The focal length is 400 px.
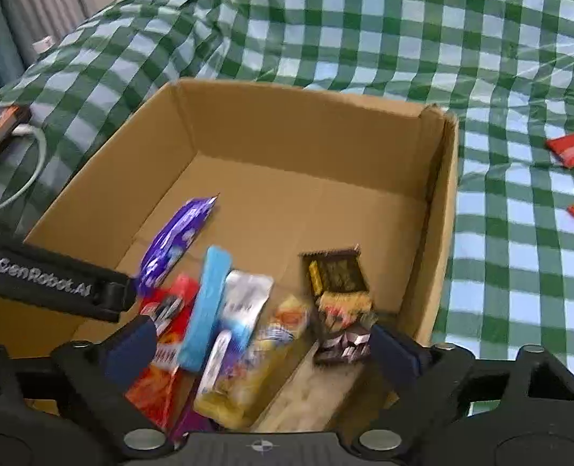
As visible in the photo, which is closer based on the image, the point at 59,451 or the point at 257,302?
the point at 59,451

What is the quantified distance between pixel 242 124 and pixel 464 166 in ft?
0.838

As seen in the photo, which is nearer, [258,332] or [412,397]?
[412,397]

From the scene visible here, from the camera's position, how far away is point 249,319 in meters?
0.306

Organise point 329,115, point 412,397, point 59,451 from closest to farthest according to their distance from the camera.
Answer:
point 59,451
point 412,397
point 329,115

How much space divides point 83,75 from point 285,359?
1.264ft

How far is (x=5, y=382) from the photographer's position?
63 millimetres

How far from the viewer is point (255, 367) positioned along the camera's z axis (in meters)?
0.261

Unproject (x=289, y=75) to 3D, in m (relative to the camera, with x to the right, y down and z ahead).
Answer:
(0.007, -0.244, 0.588)

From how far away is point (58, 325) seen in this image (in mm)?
300

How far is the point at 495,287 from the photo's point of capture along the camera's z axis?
0.330 metres

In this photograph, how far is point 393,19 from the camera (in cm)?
51.5

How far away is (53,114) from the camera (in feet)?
1.181

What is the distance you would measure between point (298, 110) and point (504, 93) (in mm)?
325

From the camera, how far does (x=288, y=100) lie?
0.351m

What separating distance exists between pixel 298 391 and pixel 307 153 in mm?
234

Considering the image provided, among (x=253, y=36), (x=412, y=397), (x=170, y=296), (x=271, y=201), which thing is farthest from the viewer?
(x=253, y=36)

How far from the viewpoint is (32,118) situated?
34.4cm

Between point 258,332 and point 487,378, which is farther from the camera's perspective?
point 258,332

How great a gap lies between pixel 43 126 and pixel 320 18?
427 mm

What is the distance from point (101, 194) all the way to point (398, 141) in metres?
0.266

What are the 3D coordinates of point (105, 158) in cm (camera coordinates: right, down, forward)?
(-15.9, -6.5, 32.2)

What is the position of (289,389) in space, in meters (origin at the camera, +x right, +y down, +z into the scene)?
(0.002, 0.101, 0.245)
